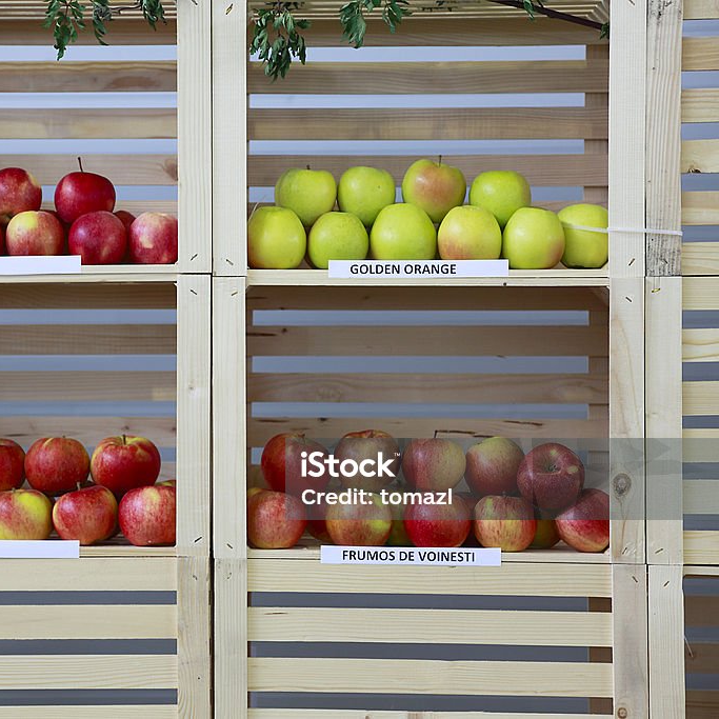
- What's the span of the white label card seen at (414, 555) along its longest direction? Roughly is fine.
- About 0.2 m.
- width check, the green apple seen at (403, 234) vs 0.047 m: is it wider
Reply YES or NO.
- YES.
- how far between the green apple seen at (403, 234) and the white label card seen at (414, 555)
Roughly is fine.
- About 0.4 m.
